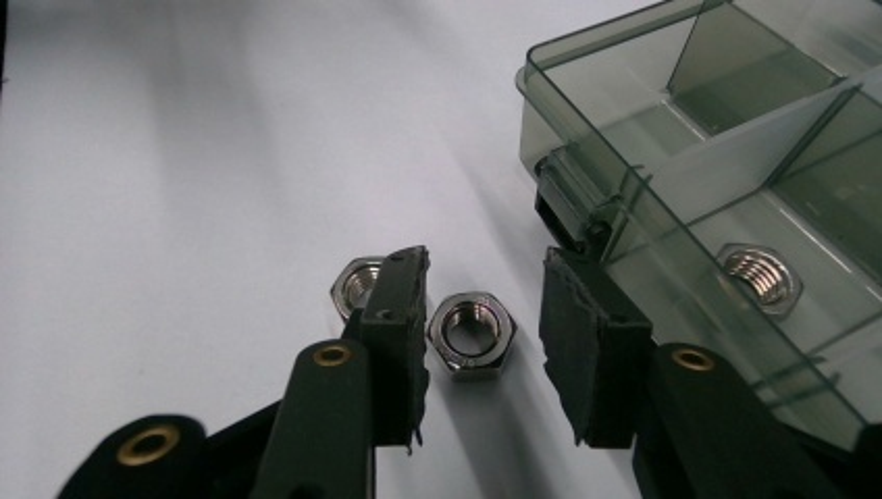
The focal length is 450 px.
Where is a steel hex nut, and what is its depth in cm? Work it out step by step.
Location: (473, 327)
Edges: (471, 294), (471, 379)
Apparent span = 379 − 294 = 85 px
Actual span ≈ 2.2 cm
Distance from the camera = focal length × actual span ÷ apparent span = 450 × 2.2 ÷ 85 = 11.6 cm
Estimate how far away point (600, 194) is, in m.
0.107
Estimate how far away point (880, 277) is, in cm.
12.4
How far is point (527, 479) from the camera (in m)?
0.108
